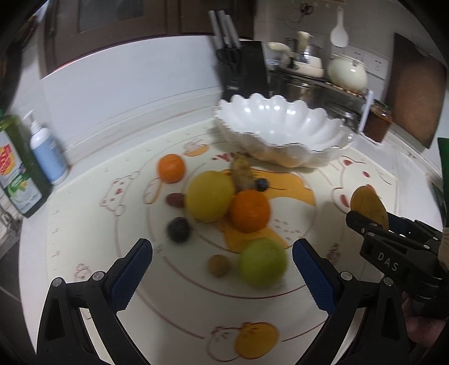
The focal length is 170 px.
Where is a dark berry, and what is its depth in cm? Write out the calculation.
Pixel: (178, 228)
Opposite edges: (173, 219), (184, 241)
Size in the image = sqrt((184 - 173)^2 + (241 - 219)^2) = 25 px
True size ≈ 2.7 cm
Depth = focal length * true size / size in the image = 170 * 2.7 / 25 = 18.4 cm
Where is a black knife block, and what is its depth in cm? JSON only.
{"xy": [251, 80], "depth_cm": 43.5}
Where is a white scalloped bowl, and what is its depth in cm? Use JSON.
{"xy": [284, 133], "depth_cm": 37.8}
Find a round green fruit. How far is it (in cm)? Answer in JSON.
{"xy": [262, 262], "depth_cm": 13.4}
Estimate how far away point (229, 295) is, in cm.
14.7
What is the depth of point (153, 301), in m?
0.137
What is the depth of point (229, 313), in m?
0.133
